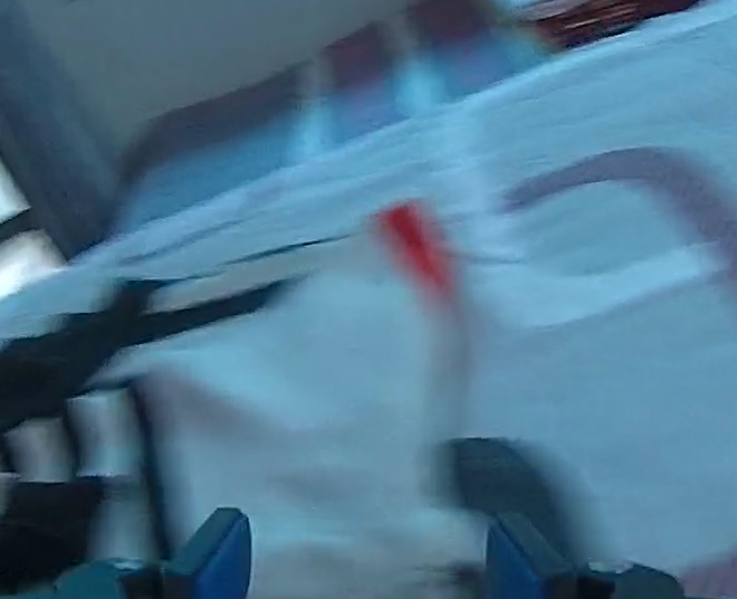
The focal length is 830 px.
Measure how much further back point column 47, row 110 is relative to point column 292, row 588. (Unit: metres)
1.56 m
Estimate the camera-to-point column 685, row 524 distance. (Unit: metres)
0.21 m
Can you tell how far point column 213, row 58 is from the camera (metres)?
1.88 m
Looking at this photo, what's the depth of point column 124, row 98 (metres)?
1.90 m
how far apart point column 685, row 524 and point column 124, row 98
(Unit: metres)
1.90 m
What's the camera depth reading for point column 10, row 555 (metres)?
0.30 m
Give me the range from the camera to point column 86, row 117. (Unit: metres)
1.89 m
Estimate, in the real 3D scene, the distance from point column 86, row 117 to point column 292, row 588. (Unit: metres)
1.85 m
